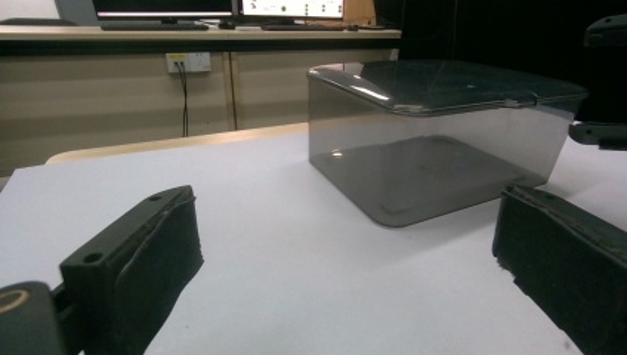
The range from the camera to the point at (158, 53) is 126.1 cm.
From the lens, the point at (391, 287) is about 21.1 cm away.
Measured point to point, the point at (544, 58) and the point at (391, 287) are 132.4 cm apart.
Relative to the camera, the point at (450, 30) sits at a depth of 138.4 cm.
